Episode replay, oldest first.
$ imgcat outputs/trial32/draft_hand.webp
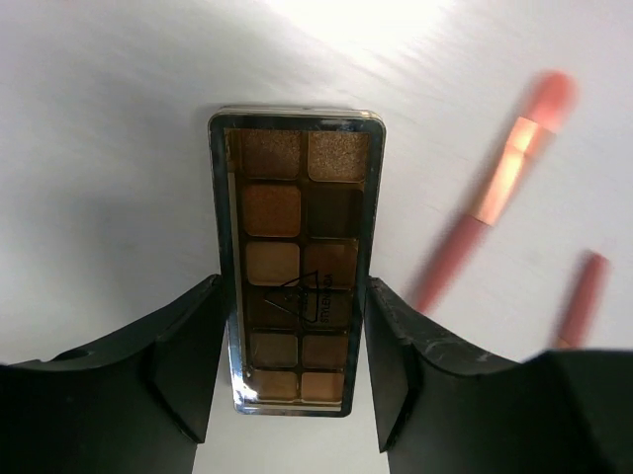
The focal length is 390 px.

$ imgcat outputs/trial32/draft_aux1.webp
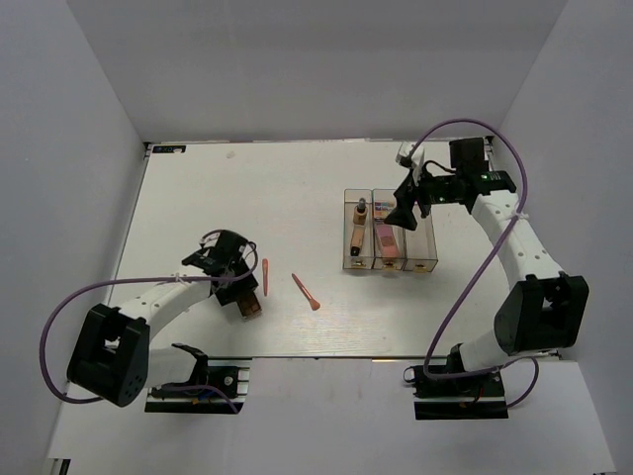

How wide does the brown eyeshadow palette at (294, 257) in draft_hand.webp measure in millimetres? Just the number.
53
